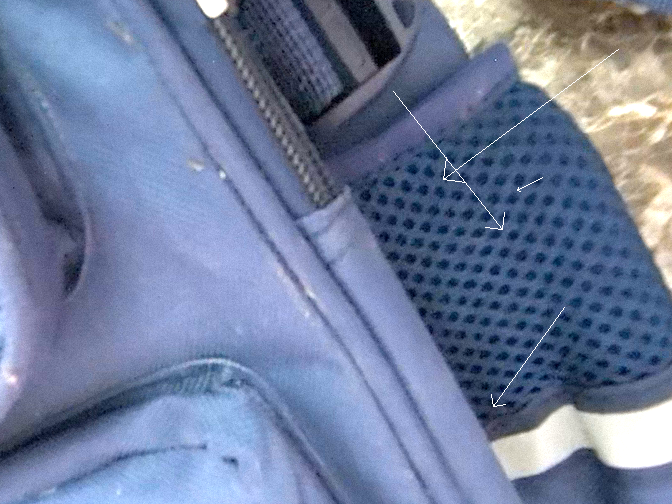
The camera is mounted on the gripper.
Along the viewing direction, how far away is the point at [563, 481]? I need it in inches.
4.4 inches
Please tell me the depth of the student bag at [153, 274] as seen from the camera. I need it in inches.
3.4 inches
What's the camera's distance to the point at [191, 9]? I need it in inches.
2.9 inches
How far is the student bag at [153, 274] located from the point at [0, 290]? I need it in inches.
0.9 inches
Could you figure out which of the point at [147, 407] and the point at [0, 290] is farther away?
the point at [147, 407]
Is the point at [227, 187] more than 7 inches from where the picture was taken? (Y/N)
N
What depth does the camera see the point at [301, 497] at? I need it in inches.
3.6 inches
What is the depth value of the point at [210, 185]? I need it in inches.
3.1 inches
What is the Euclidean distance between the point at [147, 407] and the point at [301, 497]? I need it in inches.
1.2 inches
